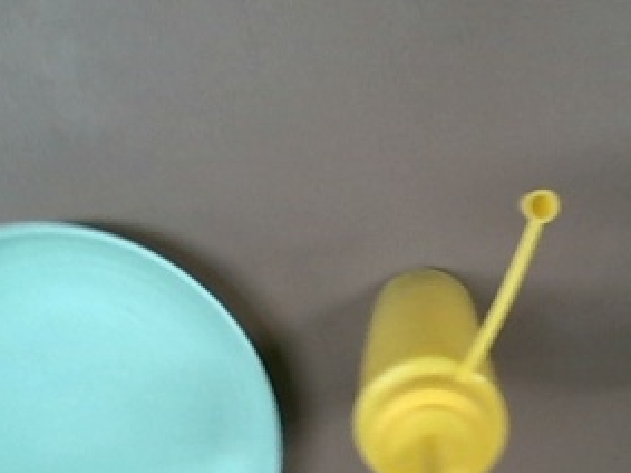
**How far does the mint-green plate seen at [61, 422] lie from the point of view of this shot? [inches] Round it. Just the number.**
17

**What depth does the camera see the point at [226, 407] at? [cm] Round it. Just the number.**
41

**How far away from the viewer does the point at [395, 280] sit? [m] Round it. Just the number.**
0.39

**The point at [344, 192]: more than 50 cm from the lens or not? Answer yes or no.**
no

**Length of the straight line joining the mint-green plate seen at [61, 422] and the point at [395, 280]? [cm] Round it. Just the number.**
18

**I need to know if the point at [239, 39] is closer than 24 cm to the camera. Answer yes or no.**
no

